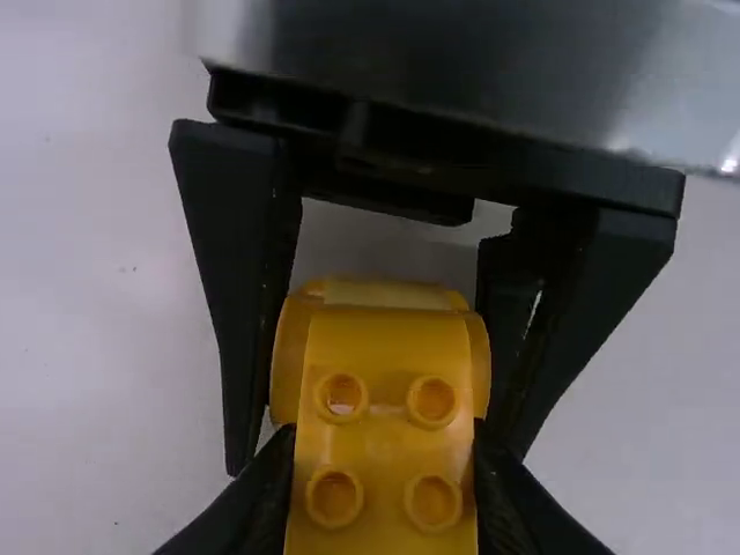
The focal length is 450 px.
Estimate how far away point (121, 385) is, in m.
0.133
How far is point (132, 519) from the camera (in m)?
0.121
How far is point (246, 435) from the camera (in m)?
0.104
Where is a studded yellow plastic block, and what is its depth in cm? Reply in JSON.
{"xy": [386, 376], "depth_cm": 8.5}
